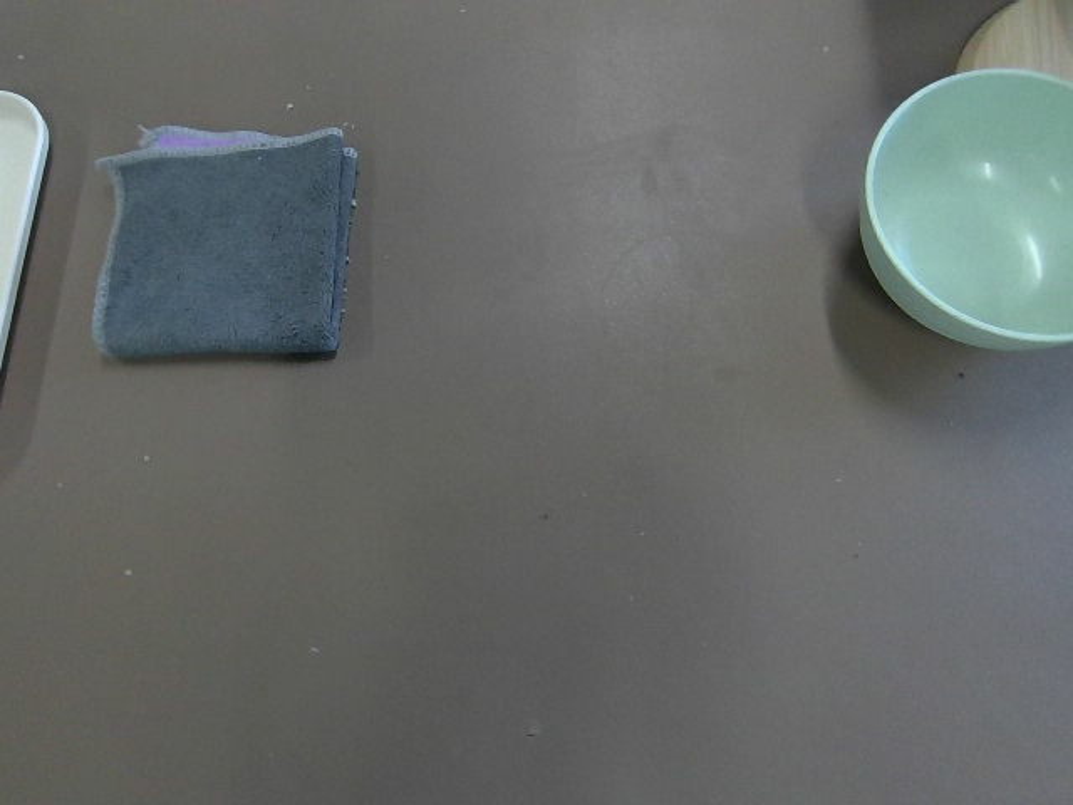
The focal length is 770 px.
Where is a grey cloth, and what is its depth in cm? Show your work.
Position in the image: (225, 260)
Opposite edges: (110, 241), (348, 244)
Size in pixels = √((348 − 110)² + (244 − 241)²) = 238 px
Real size ≈ 12.6 cm
Distance = focal length × real size ÷ size in pixels = 770 × 12.6 ÷ 238 = 40.8 cm
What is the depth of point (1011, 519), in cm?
35.2
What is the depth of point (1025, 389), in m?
0.369
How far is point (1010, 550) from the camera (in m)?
0.348
